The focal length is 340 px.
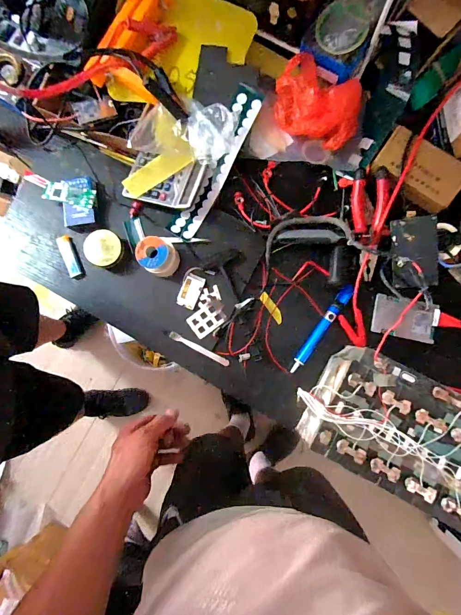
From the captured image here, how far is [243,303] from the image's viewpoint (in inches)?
23.40

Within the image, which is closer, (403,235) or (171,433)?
(171,433)

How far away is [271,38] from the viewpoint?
61.1 cm

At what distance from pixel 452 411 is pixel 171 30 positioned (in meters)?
0.771

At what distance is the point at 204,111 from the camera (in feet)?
1.847

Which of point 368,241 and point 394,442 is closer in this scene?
point 394,442

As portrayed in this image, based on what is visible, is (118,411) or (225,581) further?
(118,411)

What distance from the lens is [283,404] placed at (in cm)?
60.3

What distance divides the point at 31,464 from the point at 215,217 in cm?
132.4

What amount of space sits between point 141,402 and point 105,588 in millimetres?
994

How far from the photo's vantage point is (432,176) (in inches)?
23.60

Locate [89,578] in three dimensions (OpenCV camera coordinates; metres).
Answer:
(-0.153, 0.295, 0.366)

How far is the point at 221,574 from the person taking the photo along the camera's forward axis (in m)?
0.320

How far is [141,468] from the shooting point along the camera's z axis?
0.443 m

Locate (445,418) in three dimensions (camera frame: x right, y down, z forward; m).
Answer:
(0.322, 0.166, 0.504)

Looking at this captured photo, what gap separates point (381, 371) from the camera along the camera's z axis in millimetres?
508

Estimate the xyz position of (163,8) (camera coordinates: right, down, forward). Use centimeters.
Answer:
(-11.4, -50.9, 57.3)

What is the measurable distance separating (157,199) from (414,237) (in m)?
0.456

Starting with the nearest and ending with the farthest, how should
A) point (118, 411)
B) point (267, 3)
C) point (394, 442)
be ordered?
point (394, 442), point (267, 3), point (118, 411)

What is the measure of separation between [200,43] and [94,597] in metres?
0.819

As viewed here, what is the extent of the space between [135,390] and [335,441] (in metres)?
1.012

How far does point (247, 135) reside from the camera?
1.989 feet

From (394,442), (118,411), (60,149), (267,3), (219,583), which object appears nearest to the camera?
(219,583)
